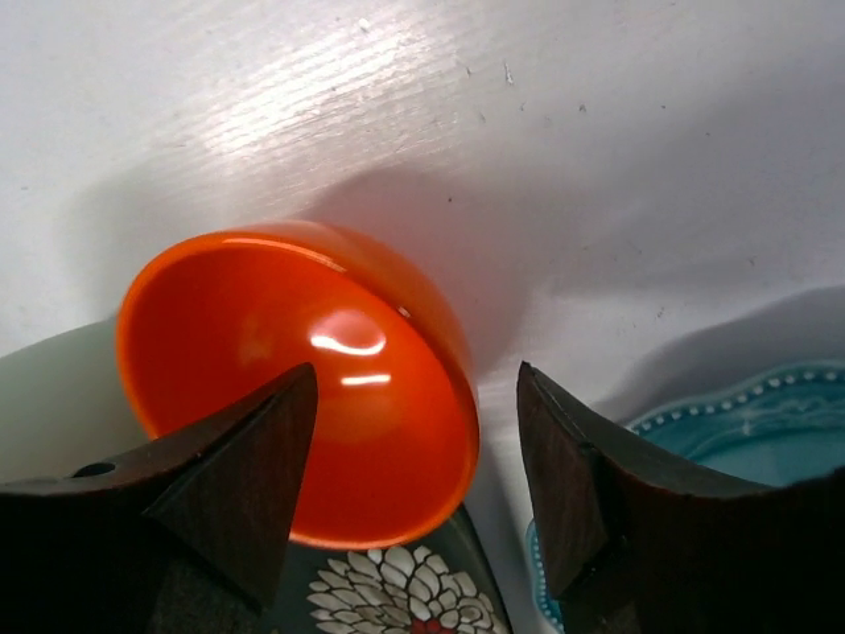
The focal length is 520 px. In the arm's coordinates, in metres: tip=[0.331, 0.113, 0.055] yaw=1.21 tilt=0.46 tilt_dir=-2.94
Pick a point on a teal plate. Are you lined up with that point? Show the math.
Teal plate: at (770, 429)
Where the gripper would land: (451, 309)
Gap right in the picture ~ 0.107 m
Gap up in the picture ~ -0.024 m
Picture right, in the arm's axes = (cos(yaw), sin(yaw)) = (cos(1.21), sin(1.21)) = (0.353, 0.936)
Picture up, in the arm's axes = (-sin(yaw), cos(yaw)) = (-0.936, 0.353)
Move = gap right * picture right + gap up * picture up = 0.107 * (0.353, 0.936) + (-0.024) * (-0.936, 0.353) = (0.060, 0.092) m
New position = tip + move = (0.331, 0.113) + (0.060, 0.092) = (0.391, 0.205) m
Distance to move = sqrt(0.060**2 + 0.092**2) = 0.110 m
Lined up (within 0.02 m)? 0.110 >= 0.02, so no
